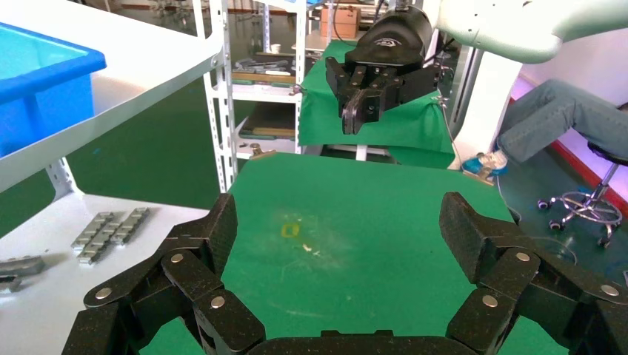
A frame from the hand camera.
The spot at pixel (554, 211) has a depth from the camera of 2.363 m.
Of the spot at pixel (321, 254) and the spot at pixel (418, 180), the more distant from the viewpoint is the spot at pixel (418, 180).
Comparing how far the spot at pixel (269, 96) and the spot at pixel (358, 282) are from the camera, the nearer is the spot at pixel (358, 282).
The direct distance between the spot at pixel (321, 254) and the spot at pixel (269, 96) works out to 1.215 m.
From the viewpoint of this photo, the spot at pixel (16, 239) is 0.677 m away.
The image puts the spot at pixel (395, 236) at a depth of 0.609 m.
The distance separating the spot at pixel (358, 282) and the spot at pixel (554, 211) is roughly 2.512 m.
